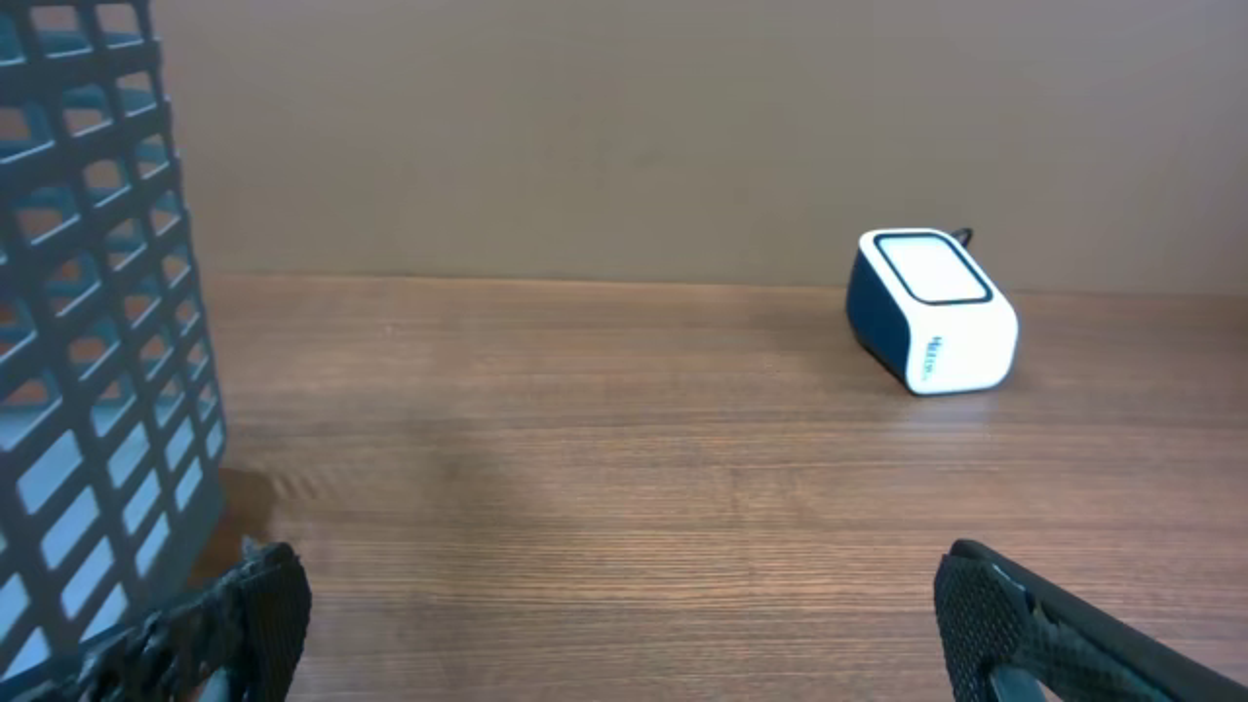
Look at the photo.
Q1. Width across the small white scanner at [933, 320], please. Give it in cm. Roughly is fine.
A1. 10 cm

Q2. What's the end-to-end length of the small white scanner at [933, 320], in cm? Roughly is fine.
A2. 15 cm

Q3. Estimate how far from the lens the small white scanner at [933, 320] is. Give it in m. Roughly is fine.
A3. 0.45 m

